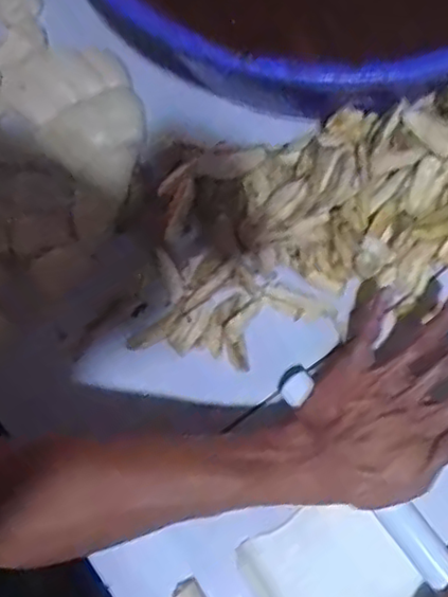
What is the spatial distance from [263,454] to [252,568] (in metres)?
0.117

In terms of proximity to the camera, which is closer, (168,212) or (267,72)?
(267,72)

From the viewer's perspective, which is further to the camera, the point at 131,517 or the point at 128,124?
the point at 128,124

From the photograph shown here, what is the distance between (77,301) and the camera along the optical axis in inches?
21.30

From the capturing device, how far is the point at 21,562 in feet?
1.202

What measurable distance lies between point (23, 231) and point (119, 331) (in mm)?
118

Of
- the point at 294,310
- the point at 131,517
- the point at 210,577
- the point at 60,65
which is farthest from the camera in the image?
the point at 60,65

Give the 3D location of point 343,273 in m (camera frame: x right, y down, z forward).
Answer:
(0.091, -0.019, 0.505)

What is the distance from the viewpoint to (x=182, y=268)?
21.10 inches

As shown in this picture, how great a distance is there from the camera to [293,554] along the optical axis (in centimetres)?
47.6

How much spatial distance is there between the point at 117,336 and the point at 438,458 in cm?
25.7

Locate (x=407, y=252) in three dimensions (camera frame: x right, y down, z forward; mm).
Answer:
(141, -35, 507)

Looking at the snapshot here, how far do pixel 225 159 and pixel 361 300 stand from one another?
15.1 cm

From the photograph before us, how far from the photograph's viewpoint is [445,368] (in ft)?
1.498

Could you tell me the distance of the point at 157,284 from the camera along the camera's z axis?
536mm

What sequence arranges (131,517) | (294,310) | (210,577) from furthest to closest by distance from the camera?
(294,310) > (210,577) > (131,517)

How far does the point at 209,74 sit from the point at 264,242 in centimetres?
17.0

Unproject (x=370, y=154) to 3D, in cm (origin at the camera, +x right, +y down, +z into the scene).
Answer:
(10.6, -10.4, 48.5)

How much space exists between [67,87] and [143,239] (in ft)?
0.477

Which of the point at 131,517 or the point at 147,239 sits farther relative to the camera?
the point at 147,239

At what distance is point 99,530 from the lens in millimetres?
380

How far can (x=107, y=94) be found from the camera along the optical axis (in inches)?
22.37

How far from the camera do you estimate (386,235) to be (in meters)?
0.503
